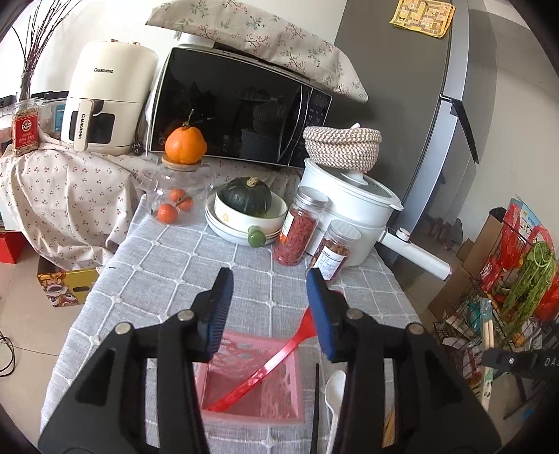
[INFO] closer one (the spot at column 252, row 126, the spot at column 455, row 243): The spot at column 252, row 126.
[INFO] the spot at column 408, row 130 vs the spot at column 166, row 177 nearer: The spot at column 166, row 177.
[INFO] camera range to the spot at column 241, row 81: 40.0 centimetres.
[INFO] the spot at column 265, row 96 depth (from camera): 44.9 centimetres.
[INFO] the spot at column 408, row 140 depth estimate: 51.8 centimetres.
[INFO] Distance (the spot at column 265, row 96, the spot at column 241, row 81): 7.3 centimetres.
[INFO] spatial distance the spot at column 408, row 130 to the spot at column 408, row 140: 3.1 centimetres.
